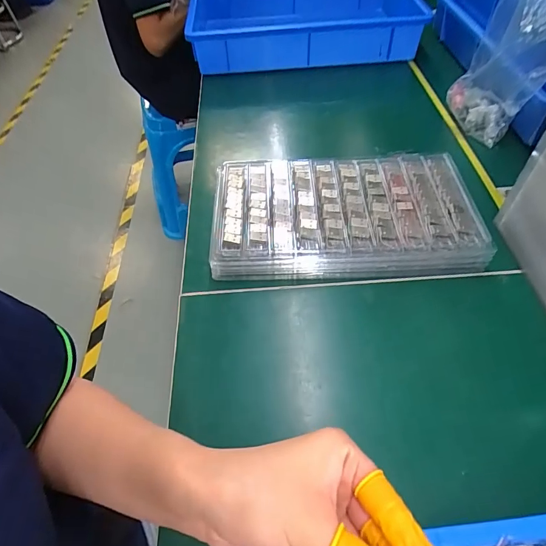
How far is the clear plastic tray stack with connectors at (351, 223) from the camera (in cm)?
46.0
